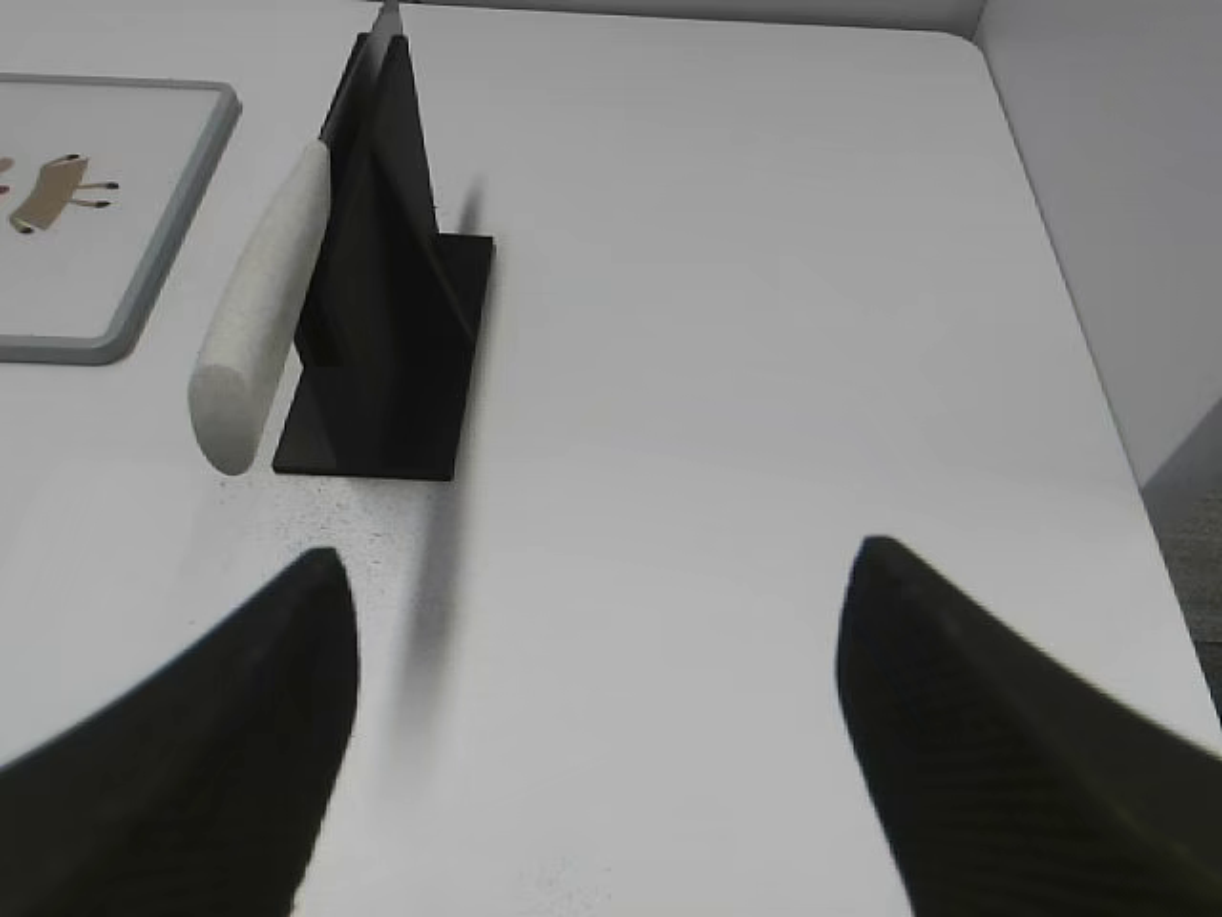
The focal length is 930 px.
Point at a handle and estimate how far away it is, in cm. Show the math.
Pixel: (258, 325)
Opposite edges: (225, 292), (297, 315)
Size in the image = √((297 - 225)² + (315 - 292)²) = 76 px
Physical size ≈ 2.1 cm
Distance from the camera = focal length · physical size / size in the image = 930 · 2.1 / 76 = 25.7 cm
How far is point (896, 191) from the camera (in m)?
0.539
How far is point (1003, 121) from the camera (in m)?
0.581
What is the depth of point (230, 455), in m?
0.262
